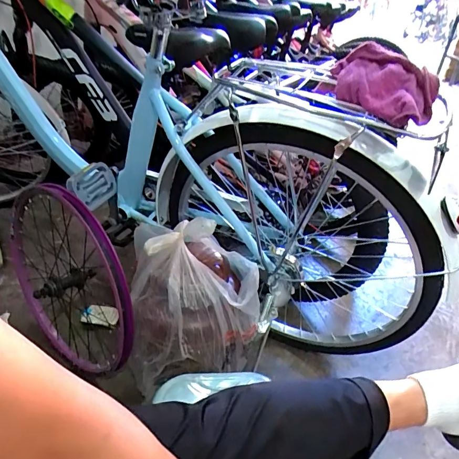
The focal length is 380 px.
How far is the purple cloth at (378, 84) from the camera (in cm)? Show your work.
Edge pixels: (333, 66), (432, 115)
True size ≈ 15.0 cm
Size in pixels = √((432 - 333)² + (115 - 66)²) = 110 px
Distance = focal length × true size / size in pixels = 380 × 15.0 / 110 = 51.8 cm
